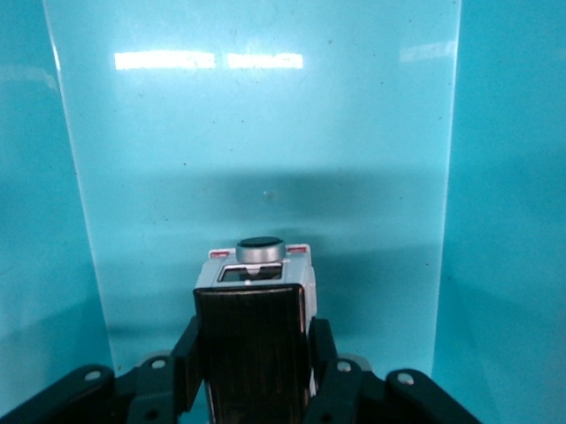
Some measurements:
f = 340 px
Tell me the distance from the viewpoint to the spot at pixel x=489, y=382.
about 0.182 metres
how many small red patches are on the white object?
There are two red patches.
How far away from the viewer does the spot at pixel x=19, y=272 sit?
about 0.149 metres
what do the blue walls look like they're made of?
They look like smooth, glossy plastic.
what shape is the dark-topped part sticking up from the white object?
round, like a short disc
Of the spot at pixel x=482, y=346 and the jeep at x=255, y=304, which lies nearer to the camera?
the jeep at x=255, y=304
